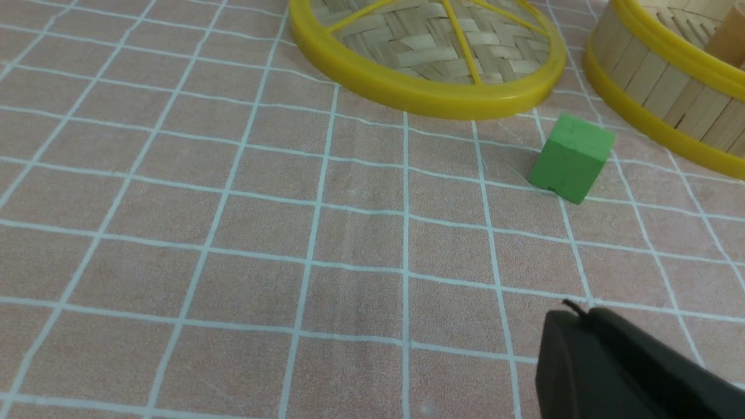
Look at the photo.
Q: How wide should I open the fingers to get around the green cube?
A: 1.4 inches.
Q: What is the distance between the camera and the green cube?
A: 12.1 inches.
